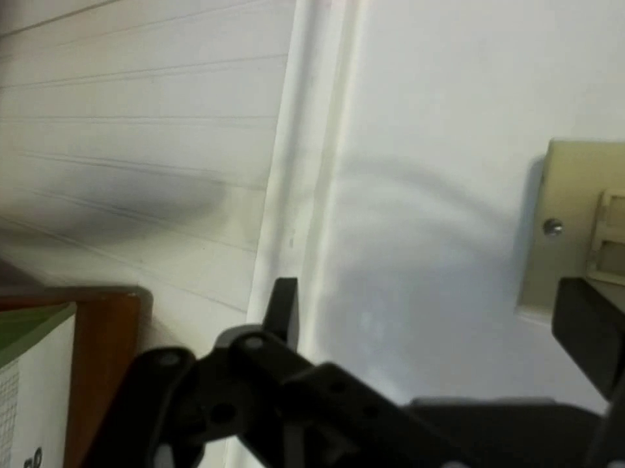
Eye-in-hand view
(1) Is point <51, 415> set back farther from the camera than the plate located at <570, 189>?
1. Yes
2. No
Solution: 1. Yes
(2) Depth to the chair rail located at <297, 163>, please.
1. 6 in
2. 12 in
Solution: 2. 12 in
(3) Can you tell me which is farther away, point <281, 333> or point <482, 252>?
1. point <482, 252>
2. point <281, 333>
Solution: 1. point <482, 252>
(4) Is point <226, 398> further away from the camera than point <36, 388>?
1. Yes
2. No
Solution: 2. No
